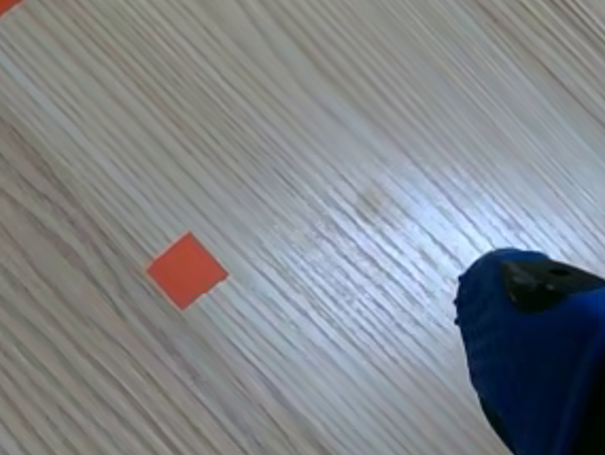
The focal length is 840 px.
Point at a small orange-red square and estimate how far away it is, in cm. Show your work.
Pixel: (185, 271)
Edge pixels: (164, 292), (207, 254)
Apparent size = sqrt((207 - 164)^2 + (292 - 254)^2) = 57 px
Real size: about 1.9 cm
Depth = focal length * real size / apparent size = 840 * 1.9 / 57 = 28.0 cm
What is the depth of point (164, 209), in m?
0.278
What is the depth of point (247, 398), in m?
0.271
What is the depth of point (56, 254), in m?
0.268
